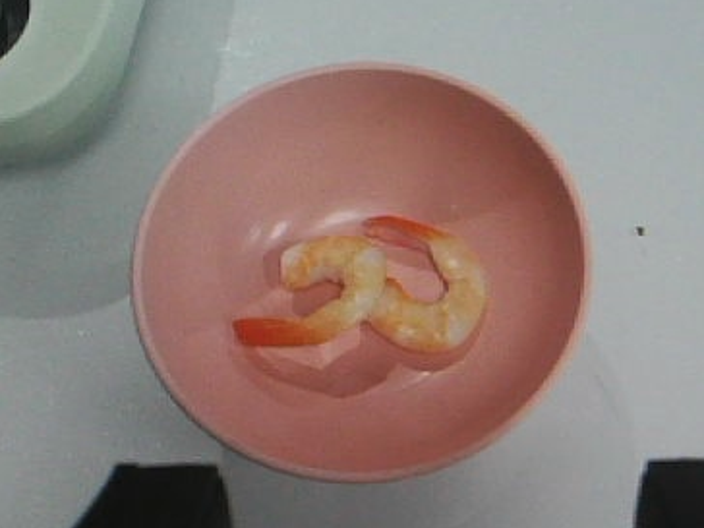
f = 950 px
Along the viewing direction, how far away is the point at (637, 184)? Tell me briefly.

It's 352 mm away.

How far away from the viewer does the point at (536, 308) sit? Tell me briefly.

298 mm or so.

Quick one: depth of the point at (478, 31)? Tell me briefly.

Depth: 385 mm.

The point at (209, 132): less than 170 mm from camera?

no

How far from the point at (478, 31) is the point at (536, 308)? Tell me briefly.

Roughly 138 mm.

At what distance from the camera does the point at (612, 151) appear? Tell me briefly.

Roughly 358 mm.

